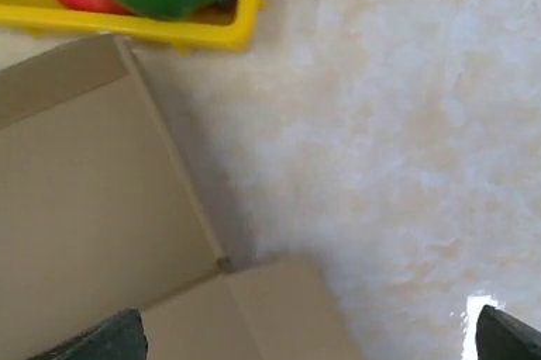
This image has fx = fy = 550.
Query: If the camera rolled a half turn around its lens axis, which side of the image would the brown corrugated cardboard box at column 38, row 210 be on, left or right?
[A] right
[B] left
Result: A
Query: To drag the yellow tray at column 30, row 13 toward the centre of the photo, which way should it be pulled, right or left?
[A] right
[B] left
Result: A
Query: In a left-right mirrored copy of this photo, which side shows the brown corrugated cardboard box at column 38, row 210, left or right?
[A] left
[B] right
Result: B
